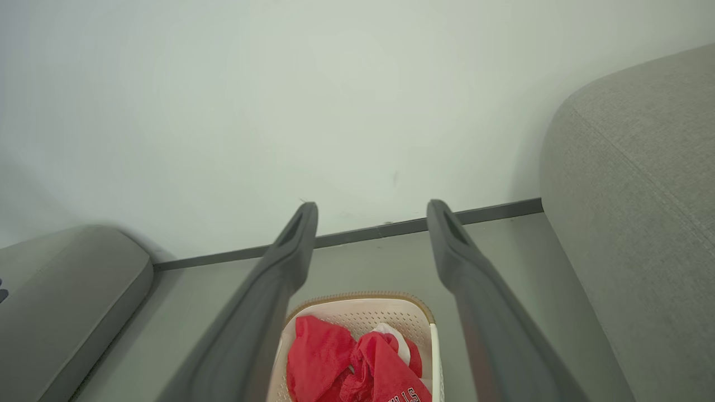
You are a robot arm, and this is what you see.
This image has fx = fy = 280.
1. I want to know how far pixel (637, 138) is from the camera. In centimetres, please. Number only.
27.8
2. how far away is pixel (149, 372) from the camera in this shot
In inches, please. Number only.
29.2
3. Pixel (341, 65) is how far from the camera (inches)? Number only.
19.9
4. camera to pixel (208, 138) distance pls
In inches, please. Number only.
26.2
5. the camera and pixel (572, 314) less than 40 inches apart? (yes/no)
Yes.
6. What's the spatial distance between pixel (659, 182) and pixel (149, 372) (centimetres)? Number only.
111.5
